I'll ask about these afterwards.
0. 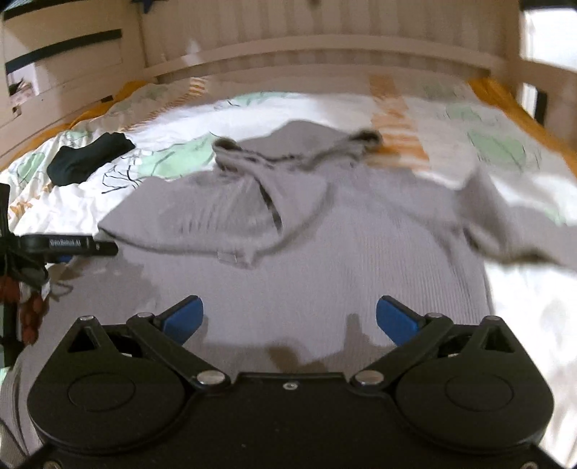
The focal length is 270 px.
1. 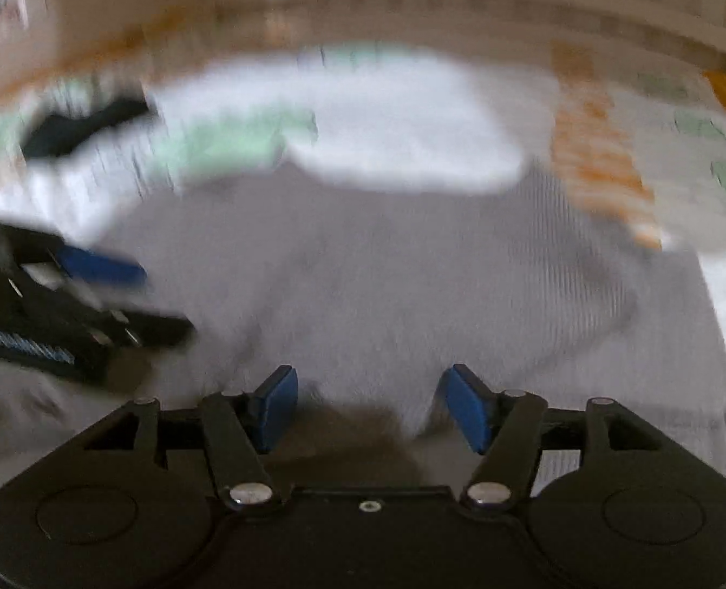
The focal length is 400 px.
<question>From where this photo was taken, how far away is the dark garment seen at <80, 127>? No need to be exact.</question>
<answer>roughly 0.47m</answer>
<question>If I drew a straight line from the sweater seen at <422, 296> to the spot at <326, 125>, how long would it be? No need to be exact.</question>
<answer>roughly 0.33m</answer>
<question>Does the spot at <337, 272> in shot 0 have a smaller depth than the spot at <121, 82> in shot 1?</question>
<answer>yep</answer>
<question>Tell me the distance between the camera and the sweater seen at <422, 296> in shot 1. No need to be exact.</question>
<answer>roughly 0.20m</answer>
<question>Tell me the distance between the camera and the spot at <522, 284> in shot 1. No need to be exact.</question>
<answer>roughly 0.20m</answer>
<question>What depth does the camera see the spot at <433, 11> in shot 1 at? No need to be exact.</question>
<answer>roughly 0.89m</answer>
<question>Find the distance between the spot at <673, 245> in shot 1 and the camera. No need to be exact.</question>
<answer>roughly 0.23m</answer>
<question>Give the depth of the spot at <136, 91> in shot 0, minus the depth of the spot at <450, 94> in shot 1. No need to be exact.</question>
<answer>0.52m</answer>
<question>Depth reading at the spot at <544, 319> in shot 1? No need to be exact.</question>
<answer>roughly 0.18m</answer>
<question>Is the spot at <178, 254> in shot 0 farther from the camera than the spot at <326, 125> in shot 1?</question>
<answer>nope</answer>
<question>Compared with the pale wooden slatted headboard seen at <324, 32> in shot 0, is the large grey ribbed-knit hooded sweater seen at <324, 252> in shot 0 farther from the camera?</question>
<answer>nope</answer>
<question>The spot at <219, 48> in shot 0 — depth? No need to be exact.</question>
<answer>roughly 1.00m</answer>
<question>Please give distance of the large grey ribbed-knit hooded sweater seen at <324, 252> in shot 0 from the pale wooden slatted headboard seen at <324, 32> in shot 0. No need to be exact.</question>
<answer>roughly 1.10m</answer>
